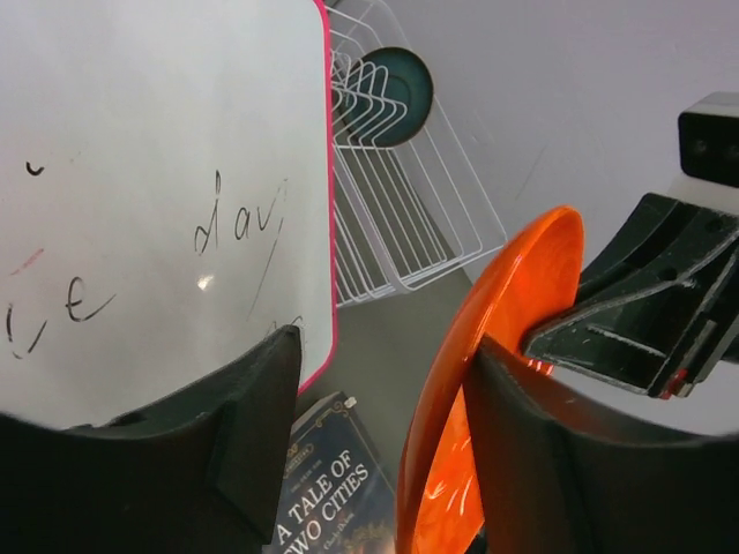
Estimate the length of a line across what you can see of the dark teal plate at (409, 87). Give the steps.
Real span ≈ 14.0 cm
Edge pixels: (387, 47), (387, 147)
Span in the image = 147 - 47 = 100 px
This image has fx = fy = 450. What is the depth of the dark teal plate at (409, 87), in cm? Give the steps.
Distance from the camera = focal length · real span / span in the image = 450 · 14.0 / 100 = 63.0 cm
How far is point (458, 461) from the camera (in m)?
0.187
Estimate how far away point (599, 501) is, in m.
0.056
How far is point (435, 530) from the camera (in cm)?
17.3
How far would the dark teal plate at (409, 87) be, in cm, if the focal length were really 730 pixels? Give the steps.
Distance from the camera = focal length · real span / span in the image = 730 · 14.0 / 100 = 102.2 cm
